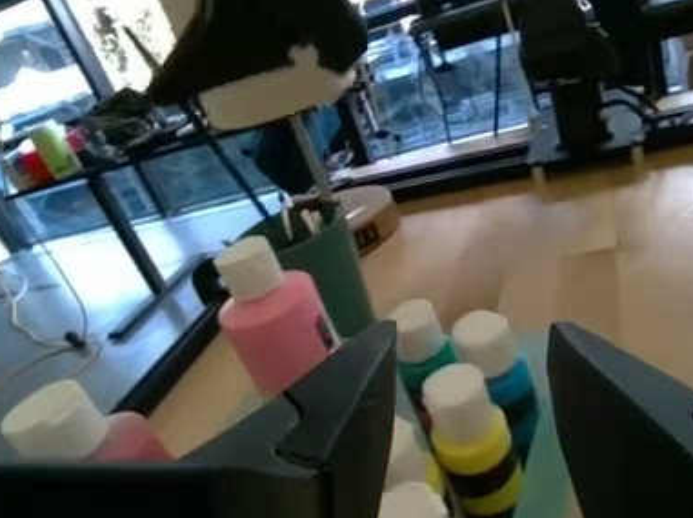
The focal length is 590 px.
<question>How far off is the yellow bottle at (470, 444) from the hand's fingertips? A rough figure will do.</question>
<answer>about 15 cm</answer>
